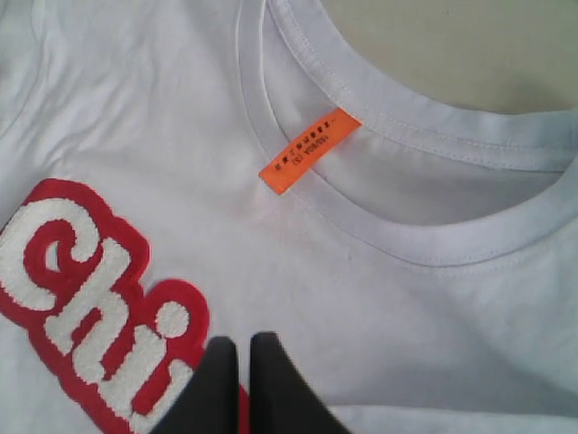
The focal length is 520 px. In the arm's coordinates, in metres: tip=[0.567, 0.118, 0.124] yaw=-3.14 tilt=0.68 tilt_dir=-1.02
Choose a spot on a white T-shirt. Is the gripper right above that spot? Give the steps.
White T-shirt: pixel (413, 273)
Spot straight below the gripper: (342, 364)
Error right in the image ≈ 0.031 m
Error up in the image ≈ 0.038 m
Image right, in the arm's axes = (cos(yaw), sin(yaw)) = (cos(-3.14), sin(-3.14)) = (-1.000, -0.002)
Image up, in the arm's axes = (-sin(yaw), cos(yaw)) = (0.002, -1.000)
Move = error right · image right + error up · image up = 0.031 · (-1.000, -0.002) + 0.038 · (0.002, -1.000) = (-0.031, -0.038) m
New position = tip + move = (0.567, 0.118) + (-0.031, -0.038) = (0.536, 0.080) m
Length of the move = √((-0.031)² + (-0.038)²) = 0.049 m
Lined up (within 0.02 m)? 0.049 ≥ 0.02, so no
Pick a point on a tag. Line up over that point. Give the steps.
Tag: pixel (307, 149)
Spot straight below the gripper: (342, 364)
Error right in the image ≈ -0.011 m
Error up in the image ≈ 0.094 m
Image right, in the arm's axes = (cos(yaw), sin(yaw)) = (cos(-3.14), sin(-3.14)) = (-1.000, -0.002)
Image up, in the arm's axes = (-sin(yaw), cos(yaw)) = (0.002, -1.000)
Move = error right · image right + error up · image up = -0.011 · (-1.000, -0.002) + 0.094 · (0.002, -1.000) = (0.011, -0.094) m
New position = tip + move = (0.567, 0.118) + (0.011, -0.094) = (0.578, 0.024) m
Length of the move = √(0.011² + (-0.094)²) = 0.095 m
Lined up to begin with (within 0.02 m)? 0.095 ≥ 0.02, so no
